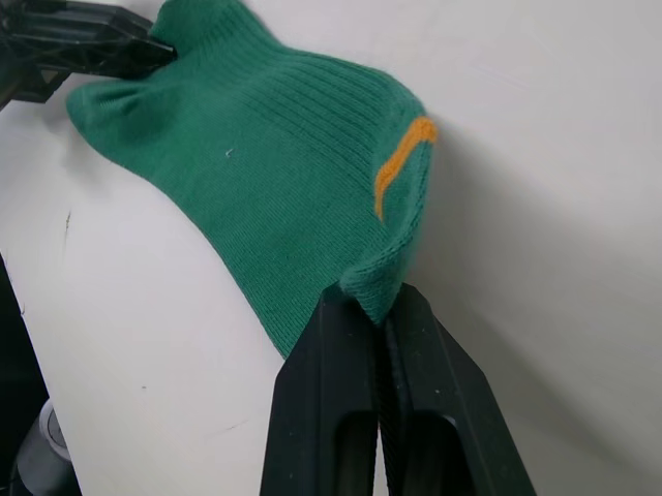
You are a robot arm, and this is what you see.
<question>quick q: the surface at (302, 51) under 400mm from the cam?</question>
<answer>Yes.</answer>
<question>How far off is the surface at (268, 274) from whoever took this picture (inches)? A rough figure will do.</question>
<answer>5</answer>
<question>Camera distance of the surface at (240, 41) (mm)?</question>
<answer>165</answer>
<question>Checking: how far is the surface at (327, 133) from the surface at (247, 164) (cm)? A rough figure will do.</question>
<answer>4</answer>
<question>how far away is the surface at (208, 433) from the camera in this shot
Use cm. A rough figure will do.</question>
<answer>14</answer>
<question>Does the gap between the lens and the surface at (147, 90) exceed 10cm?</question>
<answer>Yes.</answer>
